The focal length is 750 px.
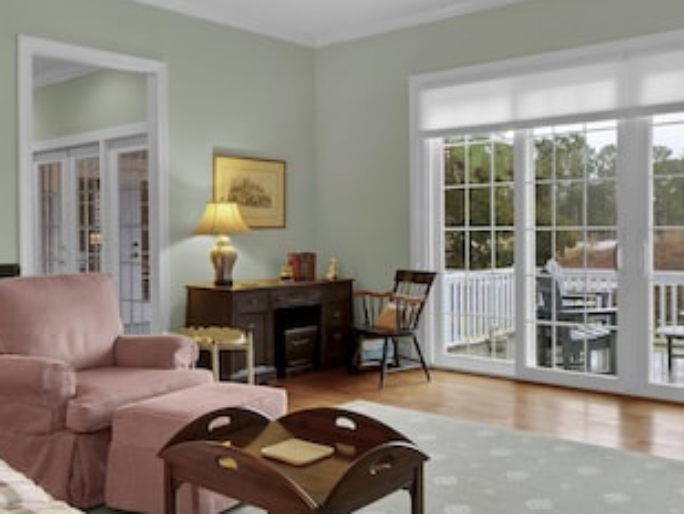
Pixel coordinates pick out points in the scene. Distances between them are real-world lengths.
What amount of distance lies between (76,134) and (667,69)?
18.3 ft

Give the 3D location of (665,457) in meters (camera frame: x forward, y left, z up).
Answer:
(3.70, -1.66, -1.03)

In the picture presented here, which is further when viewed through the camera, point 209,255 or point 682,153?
point 209,255

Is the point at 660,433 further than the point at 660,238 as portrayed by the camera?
No

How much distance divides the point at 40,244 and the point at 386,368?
14.1 ft

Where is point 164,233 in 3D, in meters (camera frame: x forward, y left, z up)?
(5.90, 1.34, 0.18)

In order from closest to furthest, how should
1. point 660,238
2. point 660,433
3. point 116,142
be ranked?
point 660,433
point 660,238
point 116,142

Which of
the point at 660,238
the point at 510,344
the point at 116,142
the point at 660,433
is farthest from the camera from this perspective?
the point at 116,142

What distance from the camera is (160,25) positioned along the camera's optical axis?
5823 mm

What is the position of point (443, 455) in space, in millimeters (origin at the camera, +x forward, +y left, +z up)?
(3899, -541, -1036)

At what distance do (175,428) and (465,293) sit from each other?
3607mm

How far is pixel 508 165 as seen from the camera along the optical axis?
19.2 ft

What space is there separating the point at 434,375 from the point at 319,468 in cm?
376

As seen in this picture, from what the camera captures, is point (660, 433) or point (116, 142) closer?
point (660, 433)

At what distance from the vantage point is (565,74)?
533 cm

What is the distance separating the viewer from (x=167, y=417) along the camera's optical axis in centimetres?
307

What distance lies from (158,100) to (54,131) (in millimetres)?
2685

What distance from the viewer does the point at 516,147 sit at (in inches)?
225

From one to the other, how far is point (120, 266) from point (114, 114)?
1.46 meters

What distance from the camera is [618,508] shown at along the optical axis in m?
3.07

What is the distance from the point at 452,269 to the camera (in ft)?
20.6

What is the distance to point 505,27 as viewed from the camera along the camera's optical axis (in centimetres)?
564

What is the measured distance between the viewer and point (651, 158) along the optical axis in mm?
4984
